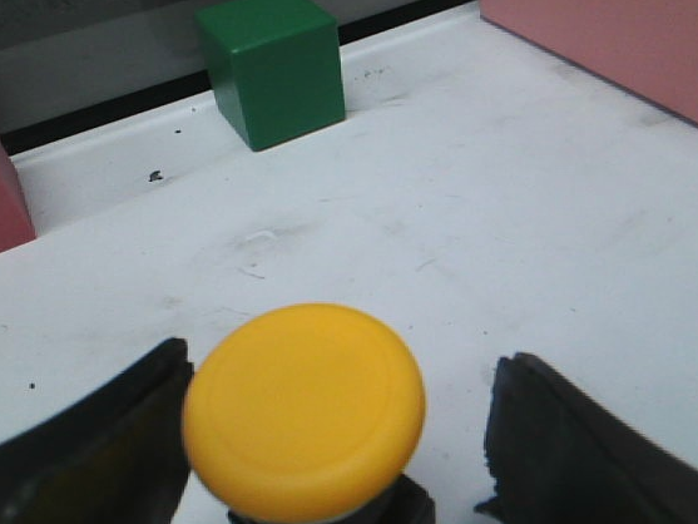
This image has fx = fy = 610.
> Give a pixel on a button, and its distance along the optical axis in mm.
(305,413), 93 mm
